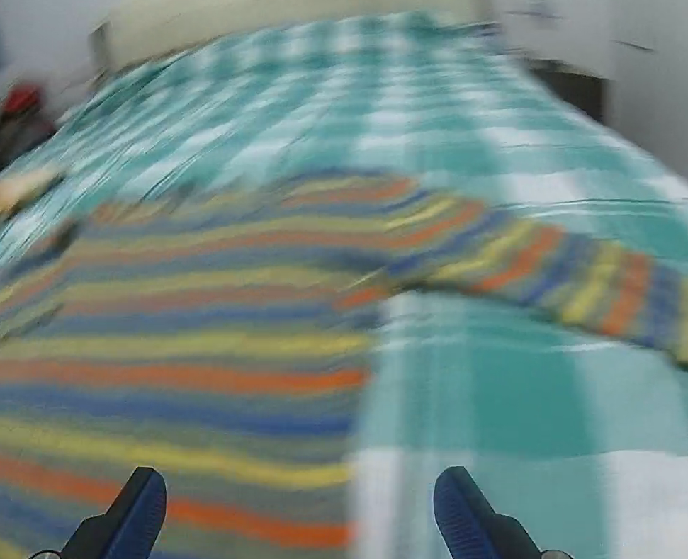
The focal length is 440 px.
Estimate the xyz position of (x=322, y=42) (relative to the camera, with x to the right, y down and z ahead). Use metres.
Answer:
(-0.052, -0.848, 1.385)

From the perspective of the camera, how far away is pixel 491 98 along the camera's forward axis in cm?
81.7

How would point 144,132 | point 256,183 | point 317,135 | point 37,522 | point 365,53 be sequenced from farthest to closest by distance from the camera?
point 365,53 → point 144,132 → point 317,135 → point 256,183 → point 37,522

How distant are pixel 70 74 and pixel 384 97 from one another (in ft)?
6.40

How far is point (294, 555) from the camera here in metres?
0.16

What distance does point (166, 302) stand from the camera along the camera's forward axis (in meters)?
0.32

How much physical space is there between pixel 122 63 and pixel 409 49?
1.28 metres

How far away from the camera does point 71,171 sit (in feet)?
2.63

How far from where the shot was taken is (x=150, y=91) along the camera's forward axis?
1.45 meters

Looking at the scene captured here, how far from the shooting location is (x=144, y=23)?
5.175ft

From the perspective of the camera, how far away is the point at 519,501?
0.17 meters

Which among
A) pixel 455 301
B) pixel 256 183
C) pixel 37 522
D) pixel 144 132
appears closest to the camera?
pixel 37 522

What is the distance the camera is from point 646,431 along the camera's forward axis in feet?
0.61

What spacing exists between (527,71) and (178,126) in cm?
122.6

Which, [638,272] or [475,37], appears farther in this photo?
[475,37]

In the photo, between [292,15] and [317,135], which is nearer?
[317,135]

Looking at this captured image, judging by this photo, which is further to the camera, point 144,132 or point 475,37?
point 475,37

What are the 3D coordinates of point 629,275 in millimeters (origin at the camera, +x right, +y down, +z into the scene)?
(221, -14, 287)

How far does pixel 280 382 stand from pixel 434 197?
0.26 m

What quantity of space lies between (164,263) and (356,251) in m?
0.18

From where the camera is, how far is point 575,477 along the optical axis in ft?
0.57

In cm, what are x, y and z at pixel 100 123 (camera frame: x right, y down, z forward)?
(-90.7, -65.0, 143.5)

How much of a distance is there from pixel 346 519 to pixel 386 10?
1721 mm
